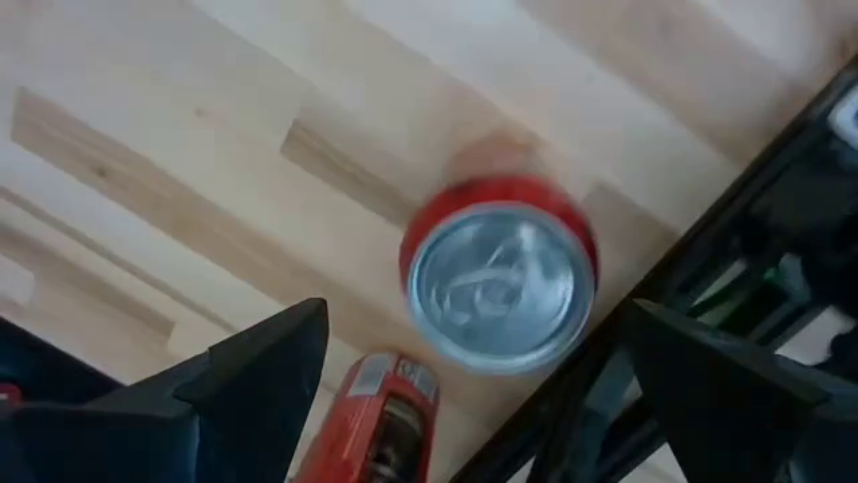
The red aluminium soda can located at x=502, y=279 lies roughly 1.9 centimeters from the fingertips.
